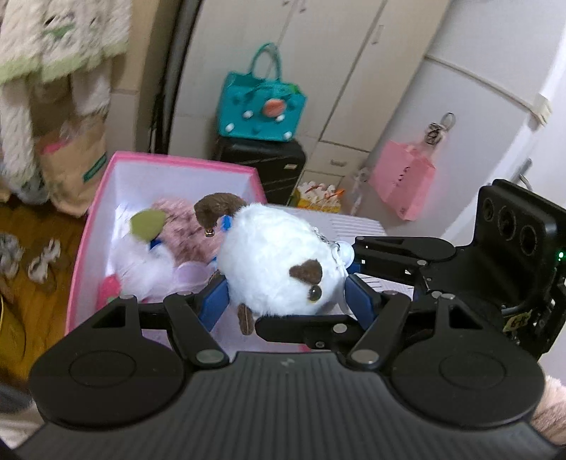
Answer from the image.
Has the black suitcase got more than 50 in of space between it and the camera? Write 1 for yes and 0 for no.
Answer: 0
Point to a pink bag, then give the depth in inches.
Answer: <403, 184>, 41.8 in
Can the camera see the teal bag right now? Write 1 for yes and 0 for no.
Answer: 1
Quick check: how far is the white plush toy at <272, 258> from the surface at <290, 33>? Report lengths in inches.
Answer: 39.6 in
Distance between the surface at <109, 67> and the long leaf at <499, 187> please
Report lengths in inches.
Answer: I can't see the long leaf here.
